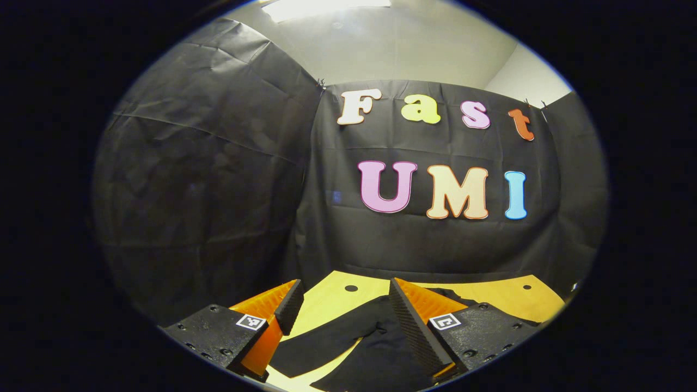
What distance is point [203, 178] from the camera at, in centimeters?
39.8 centimeters
What distance is point [343, 227] from the camera at, in centimeters?
91.5 centimeters
What distance is point [257, 117] from the camera at, in centimeters?
58.6 centimeters
What distance is point [264, 107] from the camera at, in centimeters?
60.5 centimeters
What distance is point [444, 251] from the camera at, in centimeters?
71.8 centimeters
What distance is point [230, 188] from the camera at, in centimeters?
50.5 centimeters
depth from camera for point [218, 144]
Measure in centimeters.
43.3 centimeters
